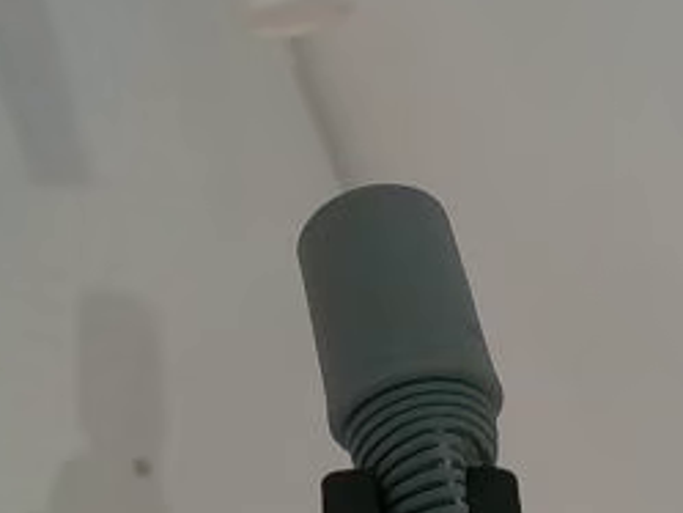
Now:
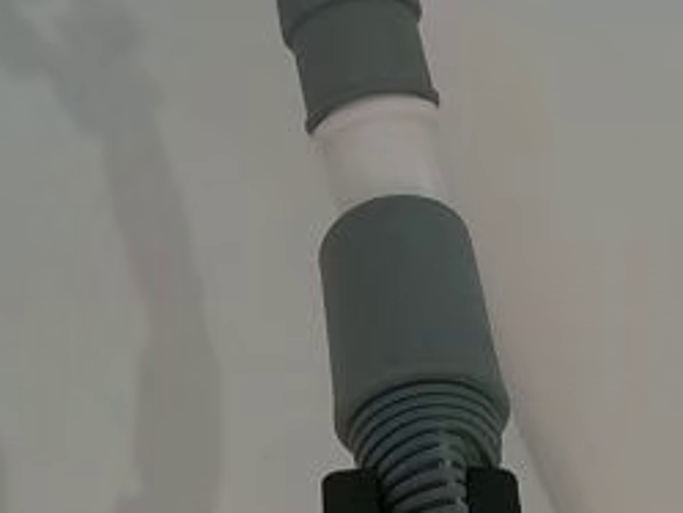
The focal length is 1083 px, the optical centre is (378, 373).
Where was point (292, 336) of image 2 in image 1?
[122, 149]
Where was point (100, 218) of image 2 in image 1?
out of view
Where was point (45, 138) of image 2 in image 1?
out of view
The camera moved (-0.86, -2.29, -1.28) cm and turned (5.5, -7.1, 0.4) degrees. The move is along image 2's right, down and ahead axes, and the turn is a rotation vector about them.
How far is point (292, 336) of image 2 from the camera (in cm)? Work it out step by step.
Match in image 1: (122, 149)
Lens distortion: small
With the camera's turn undone = (122, 149) rotated by (-5.5, 7.1, -0.4) degrees = (262, 261)
Disparity in y = 261 − 336 = -75 px
Pixels from centre = 261 − 373 = -112 px
Depth = (focal length × move down − pixels from centre × move ahead) / disparity = (1083 × (-2.29) − (-112) × (-1.28)) / (-75) = (-2480.07 − 143.36) / (-75) = -2623.43 / (-75) = 35.0 cm
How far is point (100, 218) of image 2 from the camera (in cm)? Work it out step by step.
Match in image 1: out of view, so can't triangulate
Depth by eye ≈ 32.3 cm
